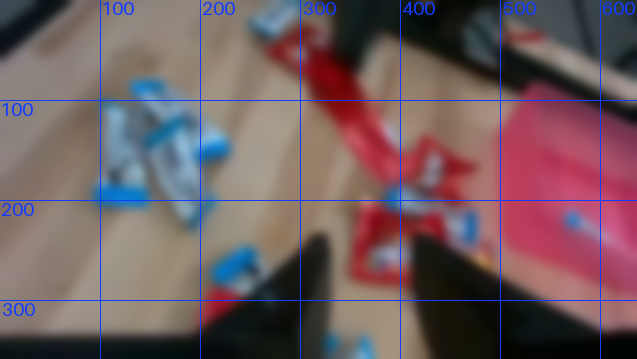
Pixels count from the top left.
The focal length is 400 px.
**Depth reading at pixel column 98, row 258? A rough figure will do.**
Somewhere near 10 inches.

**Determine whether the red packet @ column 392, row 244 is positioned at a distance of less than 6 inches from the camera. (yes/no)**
No

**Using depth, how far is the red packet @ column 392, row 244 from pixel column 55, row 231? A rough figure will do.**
About 9 inches.

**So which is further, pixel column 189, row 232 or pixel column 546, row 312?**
Pixel column 189, row 232, I'd say.

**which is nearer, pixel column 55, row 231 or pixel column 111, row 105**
Pixel column 55, row 231 is the nearer one.

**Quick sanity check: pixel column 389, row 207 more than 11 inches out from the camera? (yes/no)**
Yes

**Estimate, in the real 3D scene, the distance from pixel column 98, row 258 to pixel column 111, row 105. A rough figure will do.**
Roughly 5 inches in a straight line.

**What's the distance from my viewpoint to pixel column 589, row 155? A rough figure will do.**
Its depth is about 19 inches.

